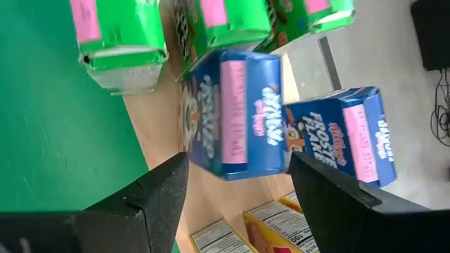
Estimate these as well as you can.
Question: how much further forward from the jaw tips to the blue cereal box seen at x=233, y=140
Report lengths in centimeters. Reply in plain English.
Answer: The gripper's remaining advance to be level with the blue cereal box seen at x=233, y=140 is 1.5 centimeters.

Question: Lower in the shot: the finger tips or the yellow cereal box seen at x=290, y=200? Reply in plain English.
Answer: In the shot, the yellow cereal box seen at x=290, y=200 appears lower than the finger tips.

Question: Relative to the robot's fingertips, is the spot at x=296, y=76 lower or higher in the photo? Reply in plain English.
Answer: The spot at x=296, y=76 is higher in the photo.

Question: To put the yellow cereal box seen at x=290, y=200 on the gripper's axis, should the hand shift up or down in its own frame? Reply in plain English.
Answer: In the gripper's frame, the vertical direction toward the yellow cereal box seen at x=290, y=200 is down.

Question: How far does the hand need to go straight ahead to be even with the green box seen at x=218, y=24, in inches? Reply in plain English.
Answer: Looking down the gripper's axis, the fingertips are behind the green box seen at x=218, y=24 by 1.4 inches.

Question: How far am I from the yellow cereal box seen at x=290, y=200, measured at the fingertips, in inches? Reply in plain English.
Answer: The yellow cereal box seen at x=290, y=200 is located 7.1 inches from the end effector's fingertips.

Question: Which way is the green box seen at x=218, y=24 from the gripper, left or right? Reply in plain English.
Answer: The green box seen at x=218, y=24 is positioned to the gripper's left.

